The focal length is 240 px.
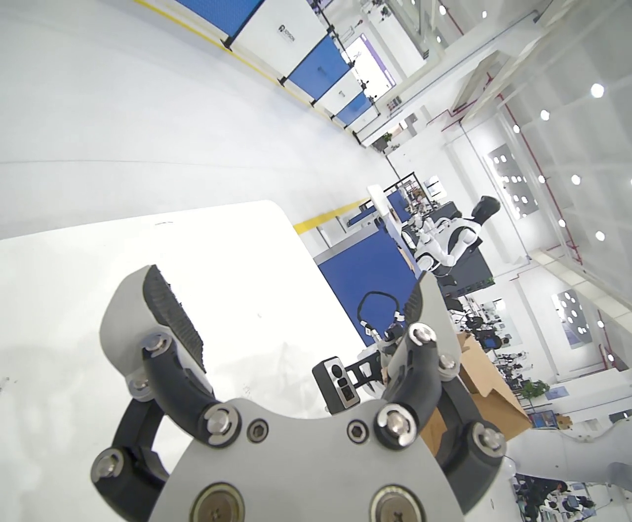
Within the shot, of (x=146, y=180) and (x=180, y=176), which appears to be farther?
(x=180, y=176)

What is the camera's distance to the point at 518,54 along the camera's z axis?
3497 mm

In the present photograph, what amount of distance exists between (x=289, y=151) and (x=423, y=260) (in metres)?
2.034

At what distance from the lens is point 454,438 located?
0.235 feet

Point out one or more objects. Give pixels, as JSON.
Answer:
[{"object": "carton", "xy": [487, 379]}]

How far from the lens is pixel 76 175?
0.914 m

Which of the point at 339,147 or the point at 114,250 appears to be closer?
the point at 114,250

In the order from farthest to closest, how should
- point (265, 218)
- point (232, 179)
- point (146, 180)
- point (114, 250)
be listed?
point (232, 179) → point (146, 180) → point (265, 218) → point (114, 250)

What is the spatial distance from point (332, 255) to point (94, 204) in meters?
1.114

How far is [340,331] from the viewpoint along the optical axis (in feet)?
2.122

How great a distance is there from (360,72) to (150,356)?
688.5 centimetres

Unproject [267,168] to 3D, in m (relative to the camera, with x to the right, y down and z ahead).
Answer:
(-0.389, -0.942, 2.253)

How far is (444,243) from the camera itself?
2260 mm

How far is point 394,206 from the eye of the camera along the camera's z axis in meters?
2.882

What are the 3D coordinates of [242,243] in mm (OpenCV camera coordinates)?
(-139, -50, 503)

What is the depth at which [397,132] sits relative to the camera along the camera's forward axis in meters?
6.237

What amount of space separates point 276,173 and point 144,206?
1482 mm

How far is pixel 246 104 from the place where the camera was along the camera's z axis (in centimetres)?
252.6
